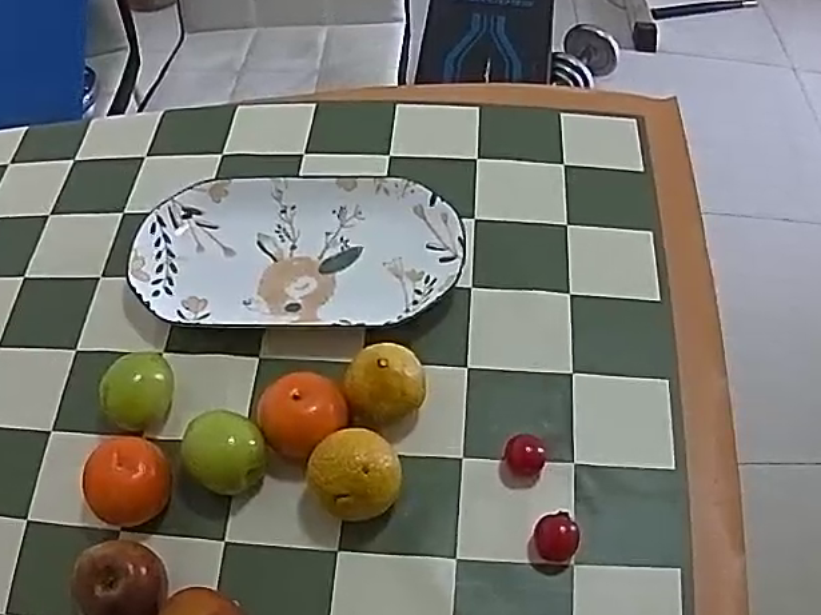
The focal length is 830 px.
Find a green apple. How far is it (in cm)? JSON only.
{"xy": [222, 447], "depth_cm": 53.6}
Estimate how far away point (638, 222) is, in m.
0.684
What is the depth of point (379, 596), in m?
0.532
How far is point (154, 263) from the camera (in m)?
0.652
